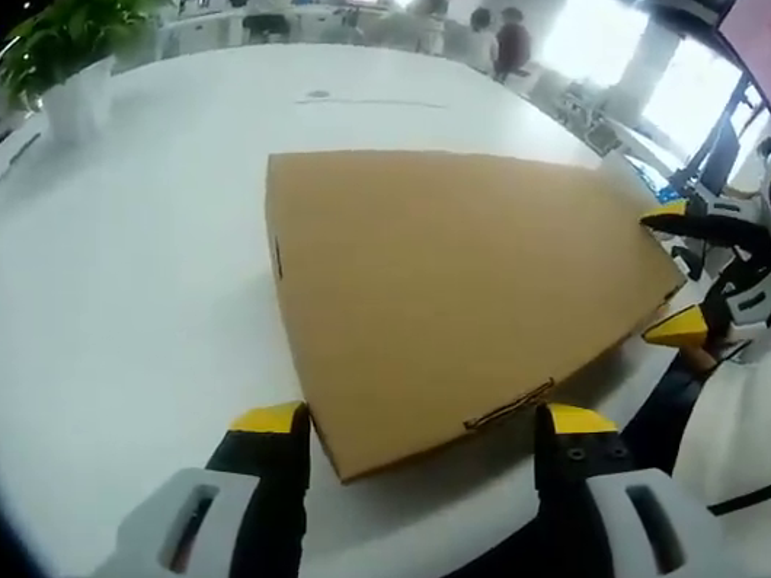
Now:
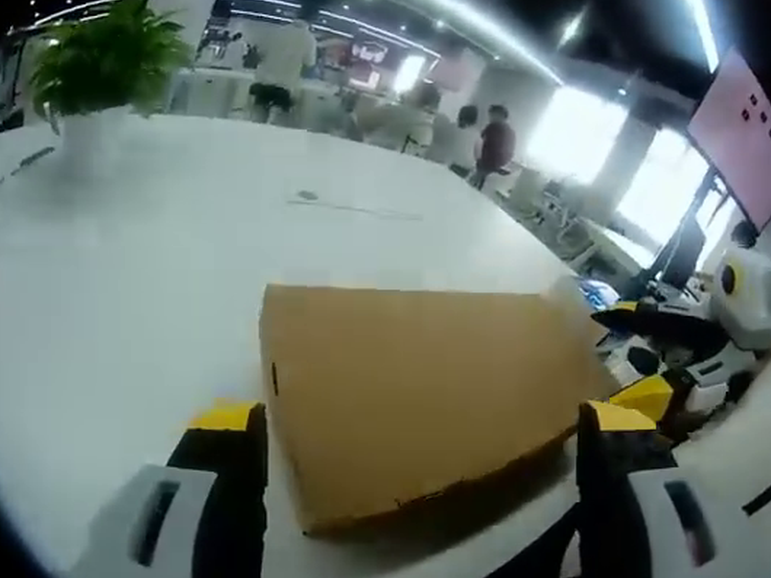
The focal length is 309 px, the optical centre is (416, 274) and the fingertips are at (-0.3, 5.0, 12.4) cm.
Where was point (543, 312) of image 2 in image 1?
[596, 185]
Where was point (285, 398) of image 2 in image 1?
[291, 282]
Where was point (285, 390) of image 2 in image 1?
[291, 272]
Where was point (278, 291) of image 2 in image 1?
[284, 160]
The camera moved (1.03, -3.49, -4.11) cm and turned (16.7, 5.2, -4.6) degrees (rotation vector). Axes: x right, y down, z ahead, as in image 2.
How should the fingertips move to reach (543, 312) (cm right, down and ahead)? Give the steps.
Same point in image 1: (596, 185)
Lens distortion: too large to triangulate
Depth by eye ≈ 31.7 cm
Right of the camera ≈ 13.9 cm
Down from the camera ≈ 4.1 cm
Offset = (right, down, depth) − fingertips = (13.9, 4.1, 31.7) − (-0.3, 5.0, 12.4) = (14.2, -0.9, 19.3) cm
Between the fingers? no
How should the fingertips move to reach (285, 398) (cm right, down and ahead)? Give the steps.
Same point in image 1: (291, 282)
Lens distortion: too large to triangulate
Depth by eye ≈ 13.6 cm
Right of the camera ≈ -6.6 cm
Down from the camera ≈ 6.2 cm
Offset = (right, down, depth) − fingertips = (-6.6, 6.2, 13.6) − (-0.3, 5.0, 12.4) = (-6.3, 1.2, 1.2) cm
Between the fingers? no
